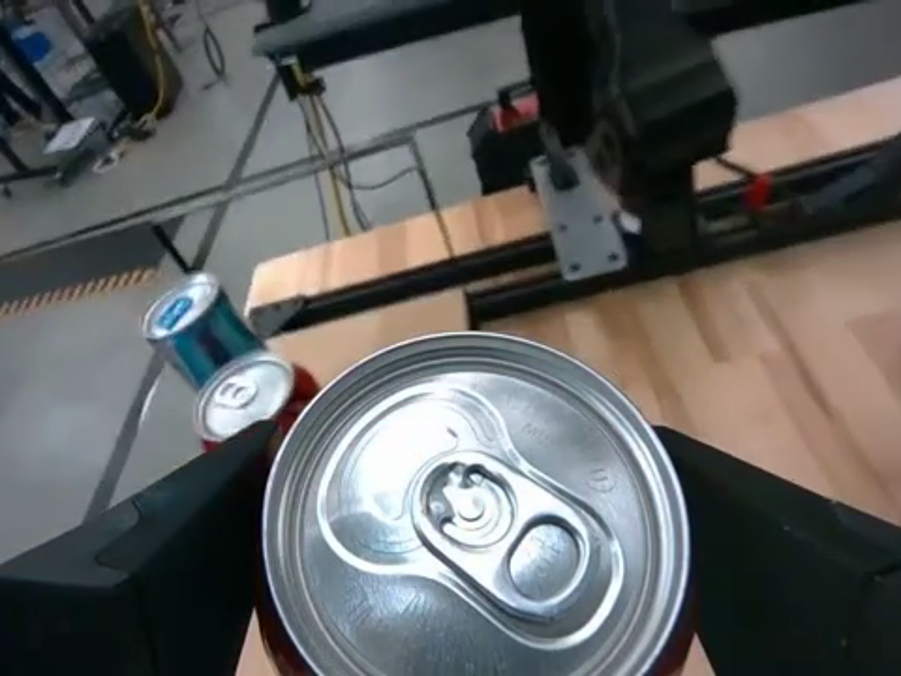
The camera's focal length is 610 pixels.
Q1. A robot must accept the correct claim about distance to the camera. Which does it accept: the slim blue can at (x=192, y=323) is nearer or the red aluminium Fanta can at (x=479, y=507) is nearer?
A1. the red aluminium Fanta can is nearer

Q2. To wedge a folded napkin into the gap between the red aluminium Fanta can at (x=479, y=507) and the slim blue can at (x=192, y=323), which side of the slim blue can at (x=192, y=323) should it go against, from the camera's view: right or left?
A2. right

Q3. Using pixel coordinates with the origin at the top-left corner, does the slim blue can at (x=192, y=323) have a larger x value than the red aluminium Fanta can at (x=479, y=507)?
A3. no

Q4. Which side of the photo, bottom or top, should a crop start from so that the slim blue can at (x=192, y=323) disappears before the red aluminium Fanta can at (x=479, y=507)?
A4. top

